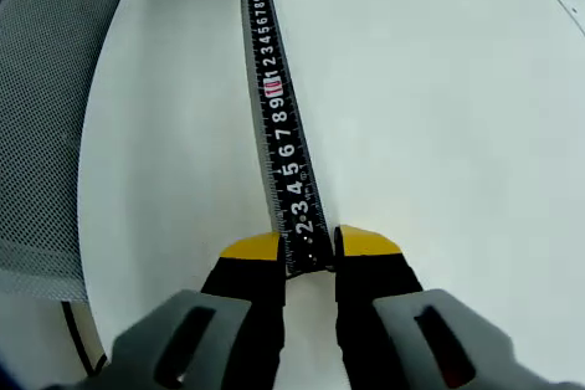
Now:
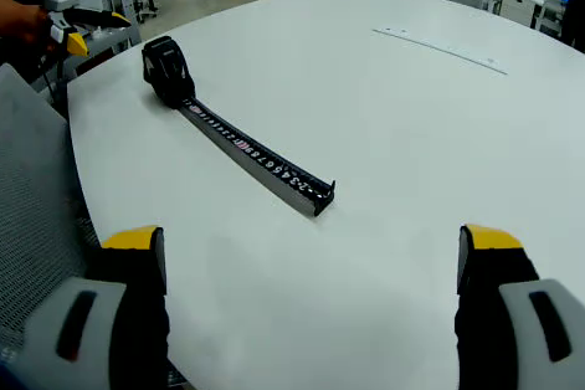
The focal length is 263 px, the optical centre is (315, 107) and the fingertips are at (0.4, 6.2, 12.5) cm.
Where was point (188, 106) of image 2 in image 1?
out of view
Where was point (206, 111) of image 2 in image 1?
[268, 0]
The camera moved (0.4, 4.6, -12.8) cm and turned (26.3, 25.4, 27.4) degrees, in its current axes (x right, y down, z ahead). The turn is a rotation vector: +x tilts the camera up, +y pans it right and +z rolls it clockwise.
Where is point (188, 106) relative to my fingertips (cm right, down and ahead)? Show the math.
Match in image 1: out of view, so can't triangulate
Estimated depth: about 30.1 cm
Right of the camera: about -15.9 cm
Down from the camera: about -0.2 cm
Offset = (right, down, depth) - fingertips = (-15.9, -0.2, 30.1) - (0.4, 6.2, 12.5) = (-16.3, -6.4, 17.6) cm
Between the fingers? no
